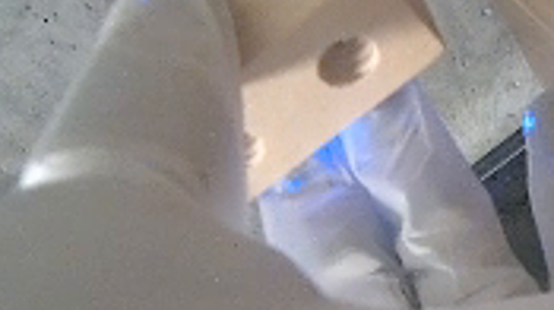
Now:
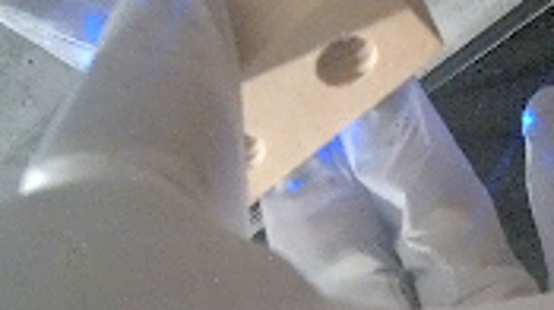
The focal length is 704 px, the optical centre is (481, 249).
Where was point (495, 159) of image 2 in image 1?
hidden
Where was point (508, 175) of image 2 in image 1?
hidden
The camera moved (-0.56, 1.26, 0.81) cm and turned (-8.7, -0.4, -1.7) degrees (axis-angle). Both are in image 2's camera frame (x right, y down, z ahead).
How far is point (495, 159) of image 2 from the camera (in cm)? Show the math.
In image 1: hidden, so can't triangulate
Estimated depth ≈ 71.2 cm
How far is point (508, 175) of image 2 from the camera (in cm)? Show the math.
In image 1: hidden, so can't triangulate
Estimated depth ≈ 69.6 cm
